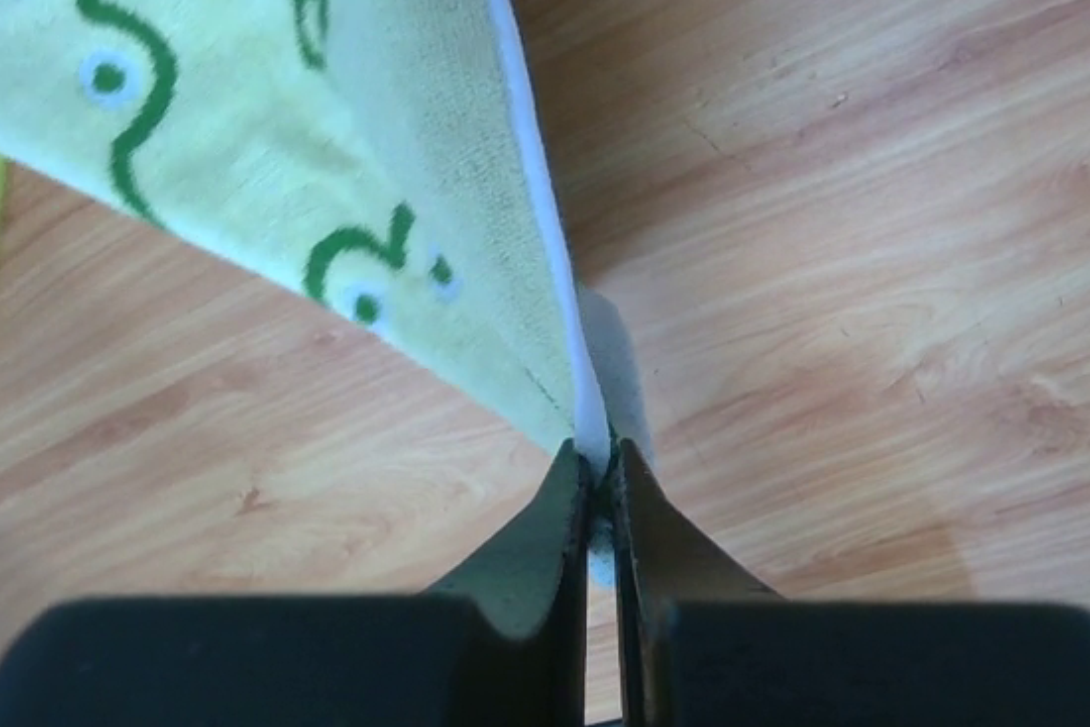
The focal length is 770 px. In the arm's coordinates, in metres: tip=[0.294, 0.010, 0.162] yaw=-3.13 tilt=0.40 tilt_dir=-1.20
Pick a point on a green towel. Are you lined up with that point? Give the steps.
Green towel: at (272, 66)
Spot straight below the gripper: (665, 215)
Gap right in the image ≈ -0.118 m
Gap up in the image ≈ 0.055 m
Image right, in the arm's axes = (cos(yaw), sin(yaw)) = (cos(-3.13), sin(-3.13)) = (-1.000, -0.012)
Image up, in the arm's axes = (-sin(yaw), cos(yaw)) = (0.012, -1.000)
Move = gap right × image right + gap up × image up = -0.118 × (-1.000, -0.012) + 0.055 × (0.012, -1.000) = (0.119, -0.054) m
Goal = tip + move = (0.294, 0.010) + (0.119, -0.054) = (0.413, -0.044) m
Length of the move = √(0.119² + (-0.054)²) = 0.131 m
Lined up (within 0.02 m)? 0.131 ≥ 0.02, so no
